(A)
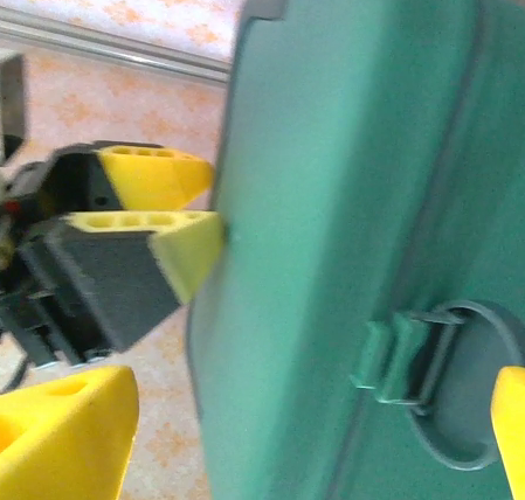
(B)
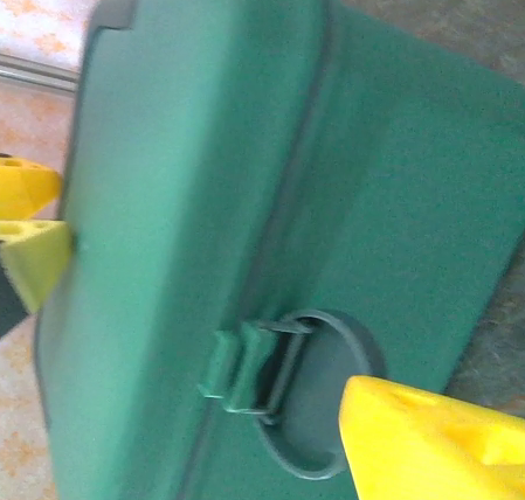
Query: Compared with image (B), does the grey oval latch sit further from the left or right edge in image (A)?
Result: left
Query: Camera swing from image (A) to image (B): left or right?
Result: right
